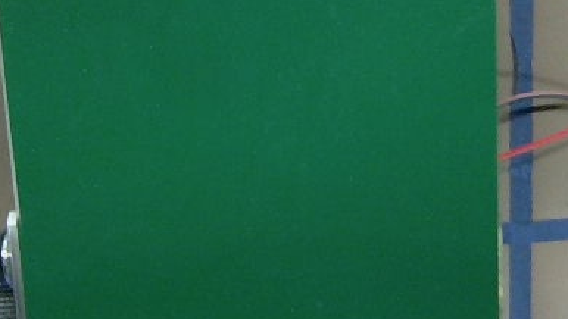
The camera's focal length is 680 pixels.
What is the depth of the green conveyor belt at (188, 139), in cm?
20.5
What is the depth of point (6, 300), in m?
0.227
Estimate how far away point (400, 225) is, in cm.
21.4
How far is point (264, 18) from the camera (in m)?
0.202
